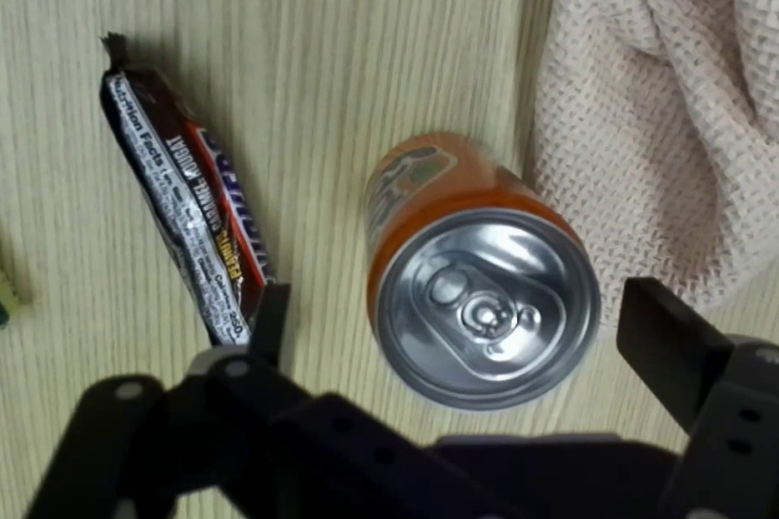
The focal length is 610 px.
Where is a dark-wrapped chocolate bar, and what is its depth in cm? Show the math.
Location: (183, 171)
Opposite edges: (150, 202), (229, 164)
Span in pixels = sqrt((229 - 150)**2 + (202 - 164)**2) = 88 px
True span ~ 3.2 cm
Depth = focal length * true span / span in pixels = 610 * 3.2 / 88 = 22.2 cm
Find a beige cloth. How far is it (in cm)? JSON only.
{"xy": [706, 79], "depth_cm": 18.8}
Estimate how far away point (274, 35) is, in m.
0.23
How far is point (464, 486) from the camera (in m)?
0.07
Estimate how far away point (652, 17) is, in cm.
19.4
